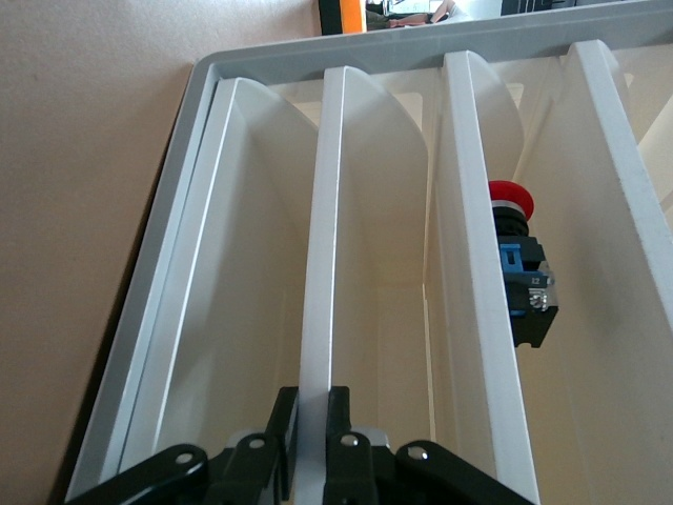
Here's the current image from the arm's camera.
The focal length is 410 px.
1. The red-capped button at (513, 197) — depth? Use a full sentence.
The z-distance from the camera to the red-capped button at (513, 197) is 201 millimetres.
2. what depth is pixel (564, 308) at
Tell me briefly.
The camera depth at pixel (564, 308) is 219 millimetres.
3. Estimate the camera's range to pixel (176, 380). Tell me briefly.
The distance from the camera to pixel (176, 380) is 168 millimetres.
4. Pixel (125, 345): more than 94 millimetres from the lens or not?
yes
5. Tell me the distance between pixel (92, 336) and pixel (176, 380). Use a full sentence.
The real-world distance between pixel (92, 336) and pixel (176, 380) is approximately 37 millimetres.
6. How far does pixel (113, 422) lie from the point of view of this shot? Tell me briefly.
Pixel (113, 422) is at a depth of 151 millimetres.
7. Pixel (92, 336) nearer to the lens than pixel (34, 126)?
no
